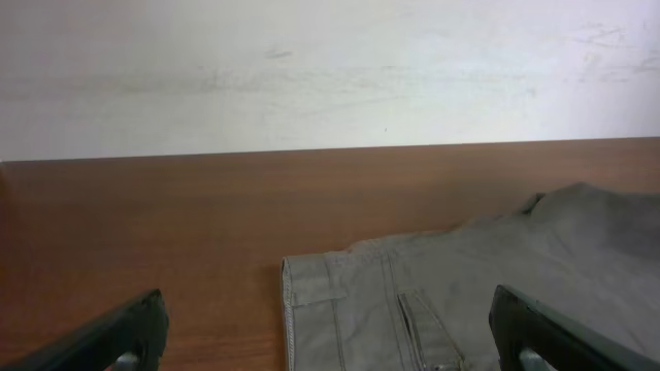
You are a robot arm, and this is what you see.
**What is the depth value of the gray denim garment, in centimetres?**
31.8

